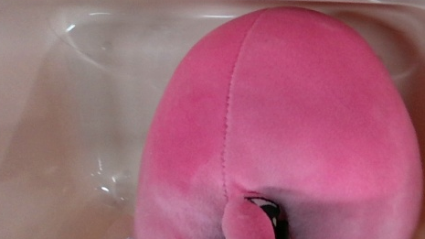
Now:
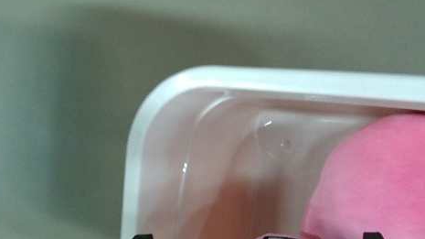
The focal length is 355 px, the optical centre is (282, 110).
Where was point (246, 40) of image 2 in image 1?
out of view
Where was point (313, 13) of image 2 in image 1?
out of view
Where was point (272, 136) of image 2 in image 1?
[86, 38]
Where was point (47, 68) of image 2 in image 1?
out of view
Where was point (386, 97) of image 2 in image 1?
out of view
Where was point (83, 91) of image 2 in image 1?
out of view
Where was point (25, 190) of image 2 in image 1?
out of view
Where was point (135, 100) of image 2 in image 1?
out of view
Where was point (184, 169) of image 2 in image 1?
out of view
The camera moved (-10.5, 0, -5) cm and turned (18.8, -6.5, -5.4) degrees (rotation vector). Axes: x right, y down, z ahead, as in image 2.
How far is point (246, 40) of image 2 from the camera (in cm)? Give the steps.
Match in image 1: out of view, so can't triangulate
Estimated depth ≈ 34.1 cm
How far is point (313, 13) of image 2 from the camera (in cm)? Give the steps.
Match in image 1: out of view, so can't triangulate
Estimated depth ≈ 32.0 cm
